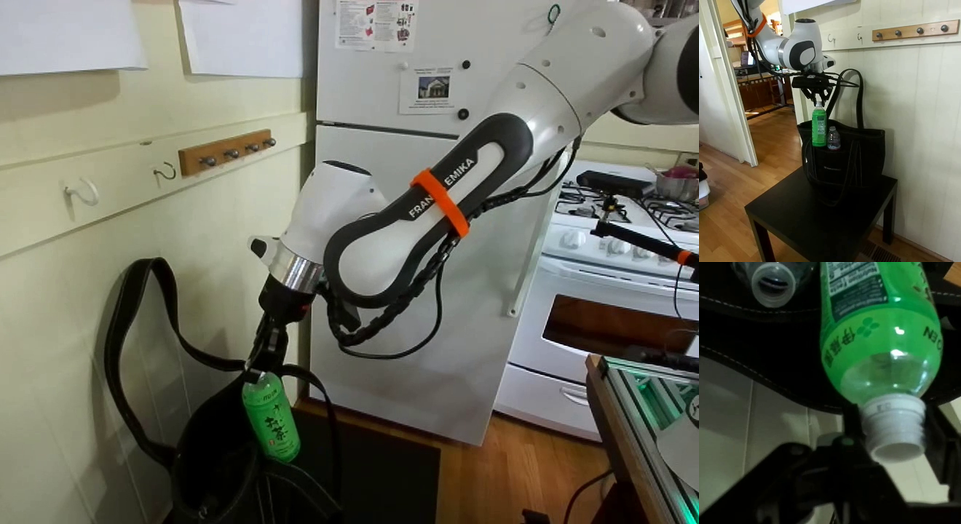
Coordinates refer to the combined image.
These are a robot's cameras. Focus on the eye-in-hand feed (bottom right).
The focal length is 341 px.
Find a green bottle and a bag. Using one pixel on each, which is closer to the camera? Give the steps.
Green bottle: at (881, 326), depth ≈ 15.5 cm
Bag: at (745, 331), depth ≈ 29.5 cm
Comparison: 15.5 < 29.5
Answer: green bottle
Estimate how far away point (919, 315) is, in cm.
16.0
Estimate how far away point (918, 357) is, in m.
0.16
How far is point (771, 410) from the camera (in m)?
0.47
